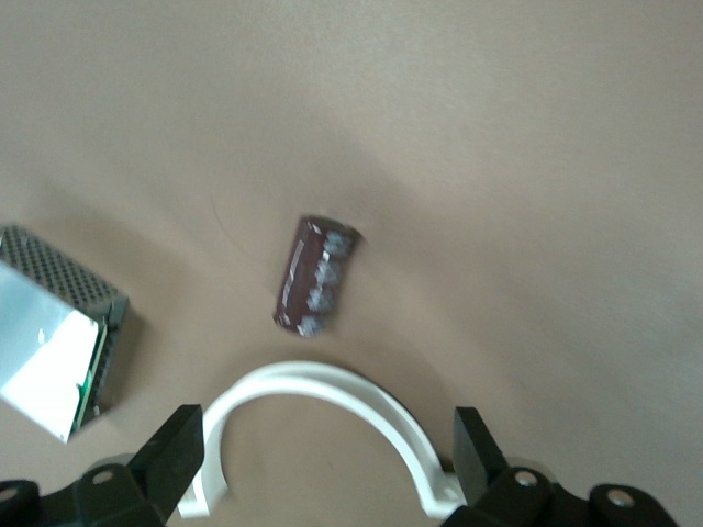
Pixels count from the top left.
From where the picture was taken, the surface at 390,461 is about 26.5 cm away.
distance from the surface at 187,380 to the surface at 360,496 is roughly 14.1 cm
Along the camera's viewing axis, the surface at 569,69 is 19.3 cm out.
Taking depth into account, the surface at 569,69 and the surface at 601,270 are 9.6 cm apart.
